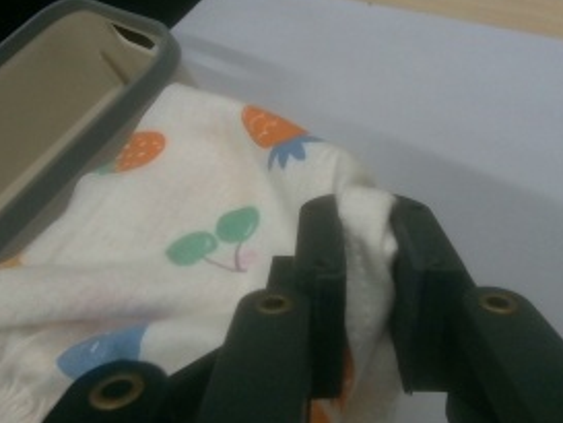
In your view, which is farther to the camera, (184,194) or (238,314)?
(184,194)

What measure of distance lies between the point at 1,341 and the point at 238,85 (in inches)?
11.94

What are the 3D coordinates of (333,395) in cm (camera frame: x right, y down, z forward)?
(0.9, 3.0, 7.4)

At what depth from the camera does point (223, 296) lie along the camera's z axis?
103 mm

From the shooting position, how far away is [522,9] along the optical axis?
12.95 inches

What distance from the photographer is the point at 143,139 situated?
6.90 inches

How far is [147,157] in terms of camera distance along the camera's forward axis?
0.168 meters

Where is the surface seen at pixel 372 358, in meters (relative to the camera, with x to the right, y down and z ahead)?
(0.017, 0.028, 0.085)

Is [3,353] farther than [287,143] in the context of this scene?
No

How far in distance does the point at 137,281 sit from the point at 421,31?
303mm

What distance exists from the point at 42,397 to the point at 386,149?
233 mm

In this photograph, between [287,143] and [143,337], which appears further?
[287,143]

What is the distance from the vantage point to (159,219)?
0.456 ft

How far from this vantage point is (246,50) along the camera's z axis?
0.404 meters

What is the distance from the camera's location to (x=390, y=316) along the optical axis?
8.5 cm

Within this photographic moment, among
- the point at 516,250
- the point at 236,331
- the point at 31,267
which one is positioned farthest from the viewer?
the point at 516,250

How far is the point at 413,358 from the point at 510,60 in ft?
0.896

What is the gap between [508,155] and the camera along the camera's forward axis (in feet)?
0.810

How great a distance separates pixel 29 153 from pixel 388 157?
332 millimetres

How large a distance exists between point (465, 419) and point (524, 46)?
29.3 centimetres

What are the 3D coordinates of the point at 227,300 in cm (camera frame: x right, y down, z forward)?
(-1.2, 2.0, 10.2)

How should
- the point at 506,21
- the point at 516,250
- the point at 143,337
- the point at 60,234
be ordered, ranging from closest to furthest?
1. the point at 143,337
2. the point at 60,234
3. the point at 516,250
4. the point at 506,21

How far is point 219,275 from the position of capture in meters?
0.110
